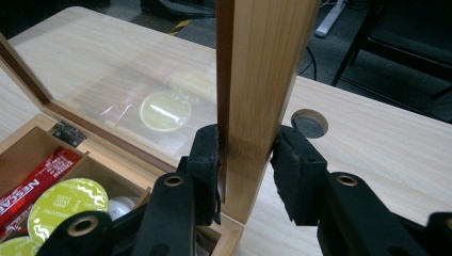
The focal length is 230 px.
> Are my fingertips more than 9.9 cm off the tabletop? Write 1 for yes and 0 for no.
1
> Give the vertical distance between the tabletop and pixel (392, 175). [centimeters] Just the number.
0.0
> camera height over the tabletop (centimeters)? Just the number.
25.4
